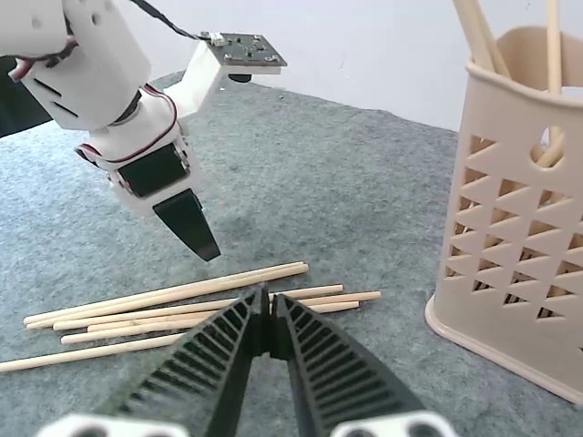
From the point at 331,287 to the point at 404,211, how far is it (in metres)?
0.10

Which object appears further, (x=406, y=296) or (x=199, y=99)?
(x=406, y=296)

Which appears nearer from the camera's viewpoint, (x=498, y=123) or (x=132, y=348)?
(x=498, y=123)

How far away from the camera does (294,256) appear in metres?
0.30

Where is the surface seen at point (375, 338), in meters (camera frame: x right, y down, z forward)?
(0.045, 0.071, 0.245)

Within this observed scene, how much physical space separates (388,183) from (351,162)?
4.8 centimetres

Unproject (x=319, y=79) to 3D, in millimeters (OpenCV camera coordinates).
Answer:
(27, -200, 589)

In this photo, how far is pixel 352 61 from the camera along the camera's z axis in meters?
0.54

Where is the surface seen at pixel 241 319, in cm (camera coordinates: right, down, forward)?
(-1.7, 2.9, 11.8)

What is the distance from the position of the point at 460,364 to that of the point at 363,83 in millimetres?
407

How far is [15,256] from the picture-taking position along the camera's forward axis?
0.33 metres

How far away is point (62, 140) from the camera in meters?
0.48

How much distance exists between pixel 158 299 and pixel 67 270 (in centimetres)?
8.7

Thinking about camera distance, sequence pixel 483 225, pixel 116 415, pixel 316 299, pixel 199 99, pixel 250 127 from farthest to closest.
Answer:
pixel 250 127 > pixel 316 299 > pixel 199 99 > pixel 483 225 > pixel 116 415

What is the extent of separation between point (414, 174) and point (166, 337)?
0.25 metres

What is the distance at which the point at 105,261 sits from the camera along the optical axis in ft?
1.03

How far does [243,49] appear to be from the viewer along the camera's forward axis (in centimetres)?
24.1

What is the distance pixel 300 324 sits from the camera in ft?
0.38

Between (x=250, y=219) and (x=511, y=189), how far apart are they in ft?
0.70

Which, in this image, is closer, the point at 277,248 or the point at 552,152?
the point at 552,152

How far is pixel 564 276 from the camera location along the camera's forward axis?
0.583ft

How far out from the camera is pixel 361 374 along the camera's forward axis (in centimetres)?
9.2

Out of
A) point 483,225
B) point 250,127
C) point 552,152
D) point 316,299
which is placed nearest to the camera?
point 552,152
